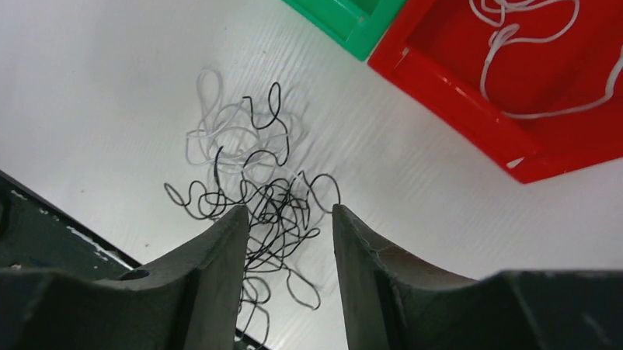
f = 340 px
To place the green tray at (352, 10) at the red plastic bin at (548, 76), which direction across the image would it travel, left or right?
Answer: right
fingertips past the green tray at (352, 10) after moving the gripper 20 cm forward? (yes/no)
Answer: yes
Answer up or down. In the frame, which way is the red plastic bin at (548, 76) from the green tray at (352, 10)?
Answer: down
